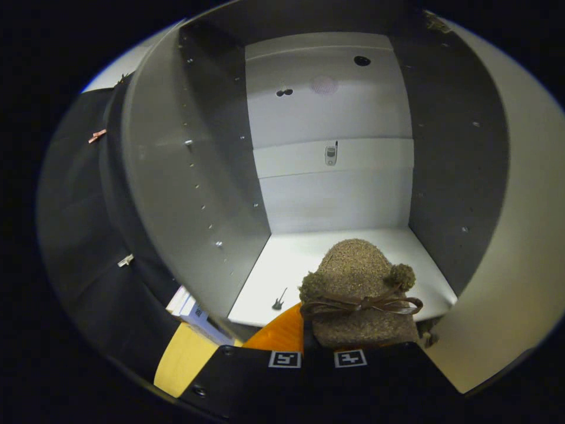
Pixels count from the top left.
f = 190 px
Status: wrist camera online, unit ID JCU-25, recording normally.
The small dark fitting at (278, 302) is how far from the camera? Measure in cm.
25.7 centimeters.
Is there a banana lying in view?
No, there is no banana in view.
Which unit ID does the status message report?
The status message reports unit ID JCU-25.
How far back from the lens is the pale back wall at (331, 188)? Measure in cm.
41.0 centimeters.
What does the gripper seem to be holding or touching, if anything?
Apparently a fuzzy brown object with a tied bow.
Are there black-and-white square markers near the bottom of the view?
Yes, two of them.
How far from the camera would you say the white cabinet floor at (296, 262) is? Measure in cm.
35.3 centimeters.
